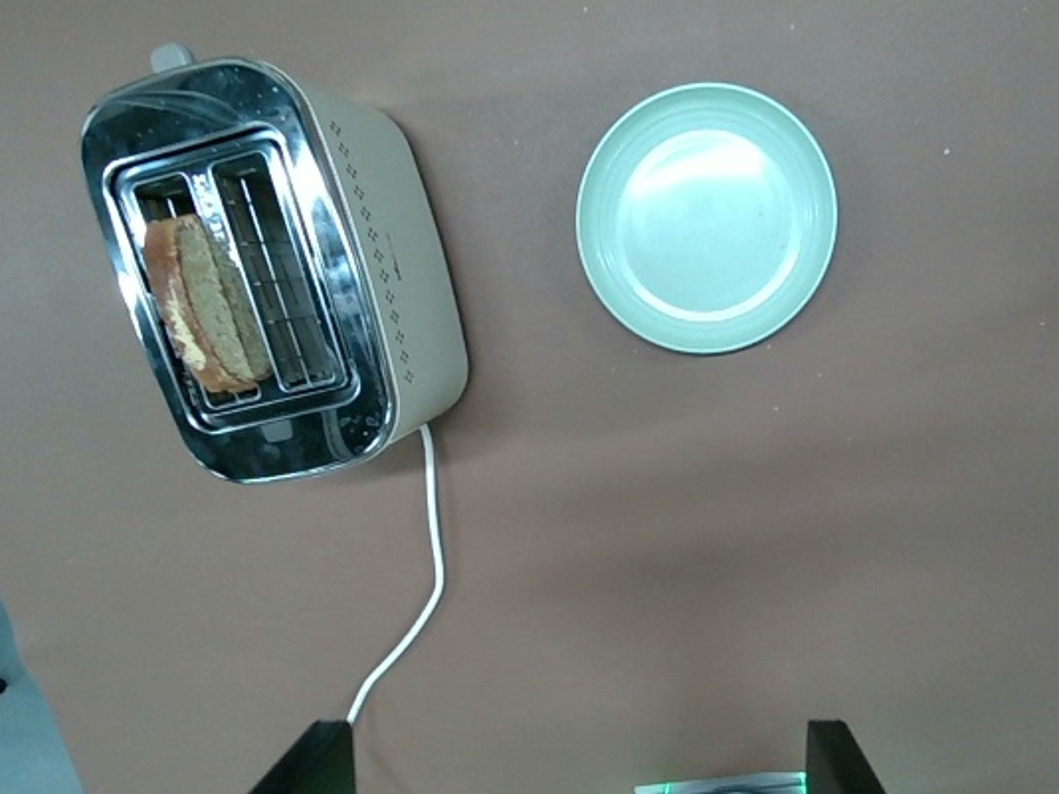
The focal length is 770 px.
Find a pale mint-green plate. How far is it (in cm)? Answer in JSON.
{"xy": [705, 218], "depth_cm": 59.8}
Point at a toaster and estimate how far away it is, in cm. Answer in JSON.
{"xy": [272, 268], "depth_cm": 47.6}
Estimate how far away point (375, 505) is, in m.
0.691
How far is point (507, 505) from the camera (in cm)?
68.0
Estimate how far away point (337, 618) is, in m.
0.724
